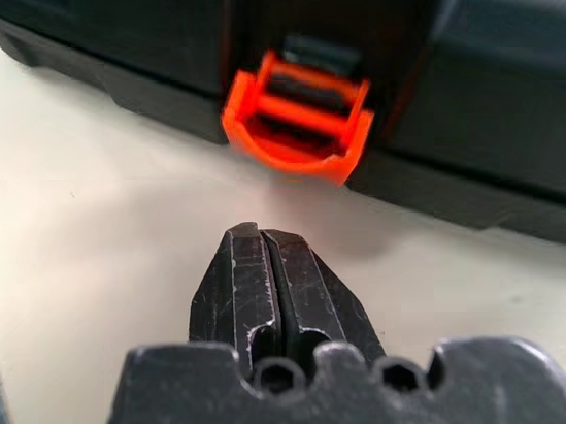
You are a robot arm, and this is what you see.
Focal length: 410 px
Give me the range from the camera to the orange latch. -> Estimated at 88 millimetres.
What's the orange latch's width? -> That'd be about 30 millimetres.
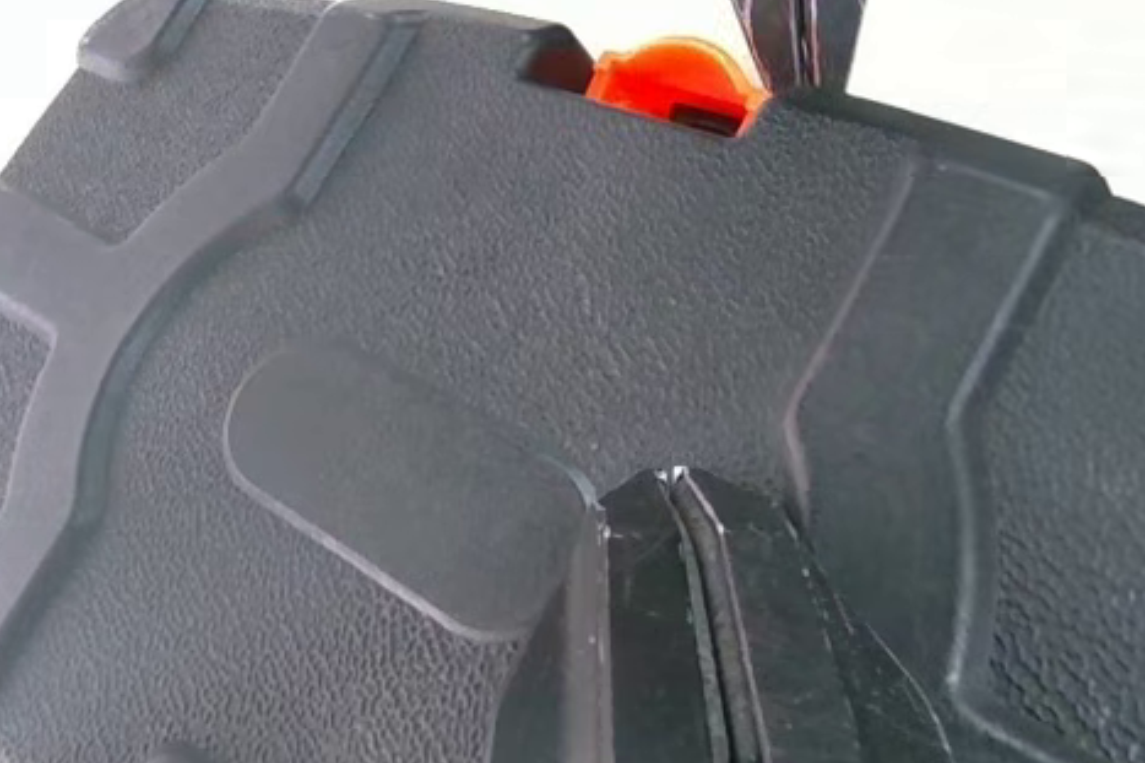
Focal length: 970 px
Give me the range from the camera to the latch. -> Estimated at 130 millimetres.
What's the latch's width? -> That'd be about 11 millimetres.
